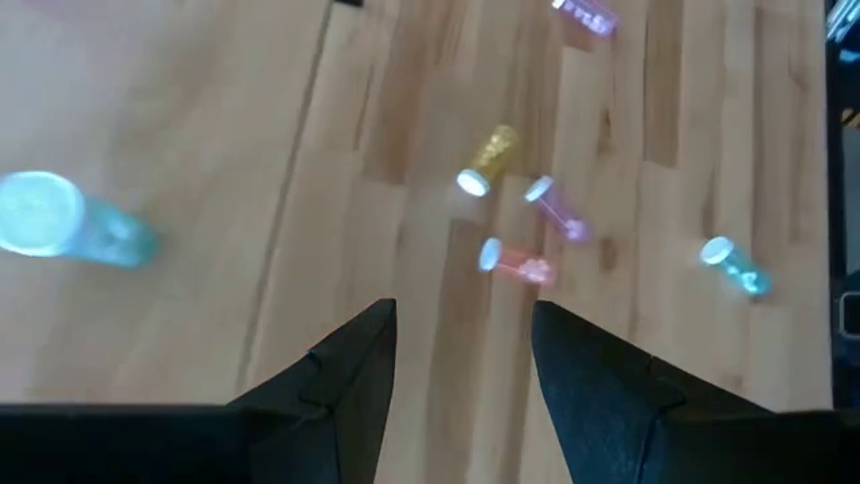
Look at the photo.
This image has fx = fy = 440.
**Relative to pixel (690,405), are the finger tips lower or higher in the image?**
higher

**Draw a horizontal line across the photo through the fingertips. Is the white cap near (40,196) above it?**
yes

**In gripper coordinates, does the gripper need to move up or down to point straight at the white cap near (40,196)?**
up

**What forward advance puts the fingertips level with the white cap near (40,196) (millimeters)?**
~37 mm

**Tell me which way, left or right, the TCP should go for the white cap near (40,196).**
left

